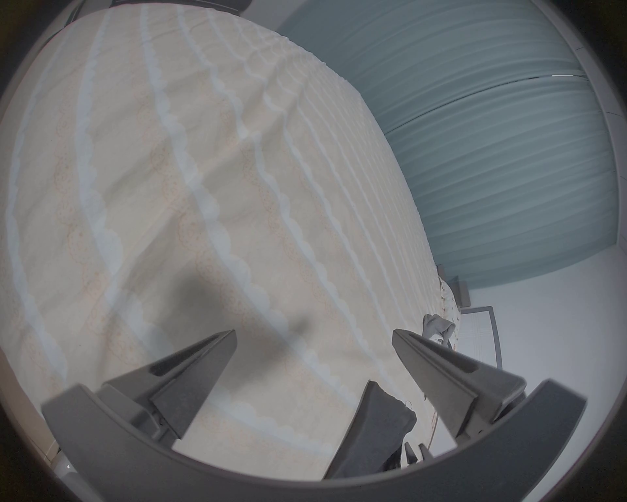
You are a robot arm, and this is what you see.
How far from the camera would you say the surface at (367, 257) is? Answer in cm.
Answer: About 29.0 centimeters.
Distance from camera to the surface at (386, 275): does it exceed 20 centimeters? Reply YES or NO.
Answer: YES.
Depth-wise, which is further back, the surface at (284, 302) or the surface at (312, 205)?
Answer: The surface at (312, 205).
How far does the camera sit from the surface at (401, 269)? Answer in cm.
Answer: About 42.8 centimeters.
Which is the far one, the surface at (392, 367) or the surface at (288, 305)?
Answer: The surface at (392, 367).
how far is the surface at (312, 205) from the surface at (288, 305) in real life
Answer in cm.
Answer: About 12.4 centimeters.
